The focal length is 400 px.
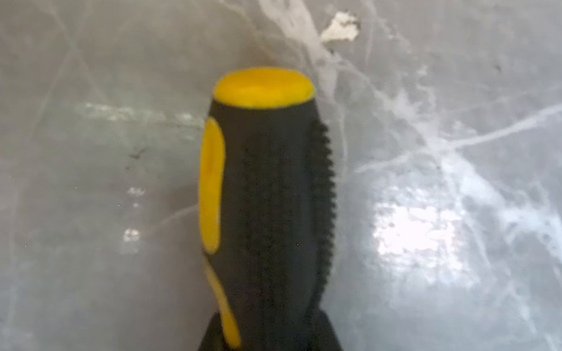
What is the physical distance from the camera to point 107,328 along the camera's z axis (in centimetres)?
10.4

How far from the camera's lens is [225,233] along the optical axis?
7.1 cm

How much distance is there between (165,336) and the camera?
105mm

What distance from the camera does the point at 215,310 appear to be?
10.3cm

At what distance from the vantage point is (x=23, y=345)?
0.343 feet

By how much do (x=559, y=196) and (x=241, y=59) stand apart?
0.263ft

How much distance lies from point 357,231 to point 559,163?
1.93 inches

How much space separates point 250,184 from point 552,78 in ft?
0.236

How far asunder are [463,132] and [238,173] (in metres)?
0.054

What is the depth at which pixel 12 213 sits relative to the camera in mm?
93

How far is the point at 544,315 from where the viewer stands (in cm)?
10.7

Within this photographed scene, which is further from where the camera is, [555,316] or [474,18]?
[555,316]

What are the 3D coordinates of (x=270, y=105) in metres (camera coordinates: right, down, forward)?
(-0.002, -0.011, 0.065)

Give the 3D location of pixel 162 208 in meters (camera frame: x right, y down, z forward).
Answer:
(-0.028, 0.007, 0.094)

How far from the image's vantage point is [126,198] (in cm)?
9.3

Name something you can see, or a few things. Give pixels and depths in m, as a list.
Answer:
- screwdriver (269, 202): 0.068 m

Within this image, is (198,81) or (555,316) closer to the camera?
(198,81)
